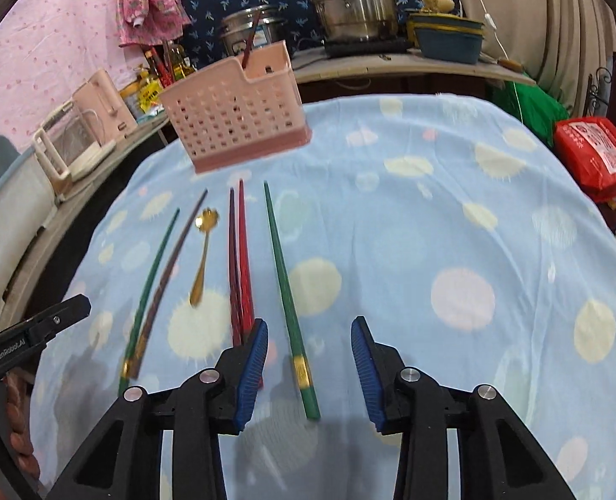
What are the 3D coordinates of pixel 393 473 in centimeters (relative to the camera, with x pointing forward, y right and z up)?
(9.4, 4.4, -11.5)

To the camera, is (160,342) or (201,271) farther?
(201,271)

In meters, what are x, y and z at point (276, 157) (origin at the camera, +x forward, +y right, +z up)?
(0.324, -0.040, 0.119)

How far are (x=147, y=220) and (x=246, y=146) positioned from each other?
0.172 metres

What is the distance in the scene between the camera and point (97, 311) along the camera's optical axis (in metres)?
0.231

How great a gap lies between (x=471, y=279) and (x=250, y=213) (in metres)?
0.207

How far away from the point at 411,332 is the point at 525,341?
0.257ft

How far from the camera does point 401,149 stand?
0.273 m

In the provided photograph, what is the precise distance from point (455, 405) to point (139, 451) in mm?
94

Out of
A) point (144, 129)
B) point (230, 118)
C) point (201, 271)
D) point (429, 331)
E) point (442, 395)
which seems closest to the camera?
point (442, 395)

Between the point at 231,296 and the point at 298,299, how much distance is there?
0.177 feet

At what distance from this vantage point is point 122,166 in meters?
0.537

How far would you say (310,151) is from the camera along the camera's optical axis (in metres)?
0.313

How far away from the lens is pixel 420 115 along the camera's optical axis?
300mm

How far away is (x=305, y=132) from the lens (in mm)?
329

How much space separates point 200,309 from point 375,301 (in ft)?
0.444

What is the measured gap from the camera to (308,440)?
0.388 feet

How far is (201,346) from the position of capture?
17.5 centimetres

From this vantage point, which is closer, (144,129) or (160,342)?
(160,342)

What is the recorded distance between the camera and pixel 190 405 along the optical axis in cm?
6.0

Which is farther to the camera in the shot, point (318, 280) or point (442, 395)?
point (318, 280)

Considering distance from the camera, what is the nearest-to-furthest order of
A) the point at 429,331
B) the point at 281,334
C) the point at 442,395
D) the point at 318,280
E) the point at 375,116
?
the point at 442,395, the point at 429,331, the point at 281,334, the point at 318,280, the point at 375,116

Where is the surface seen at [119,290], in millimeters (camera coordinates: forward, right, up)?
(242, -215, -44)
